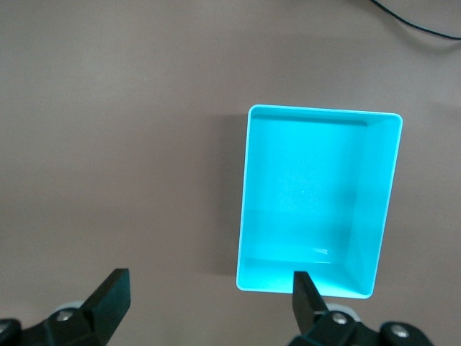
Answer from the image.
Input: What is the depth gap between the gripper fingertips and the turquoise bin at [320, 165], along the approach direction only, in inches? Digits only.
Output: 15.3
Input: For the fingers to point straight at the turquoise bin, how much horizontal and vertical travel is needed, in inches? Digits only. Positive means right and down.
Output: [7.4, -1.3]
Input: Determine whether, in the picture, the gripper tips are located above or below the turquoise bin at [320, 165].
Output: below
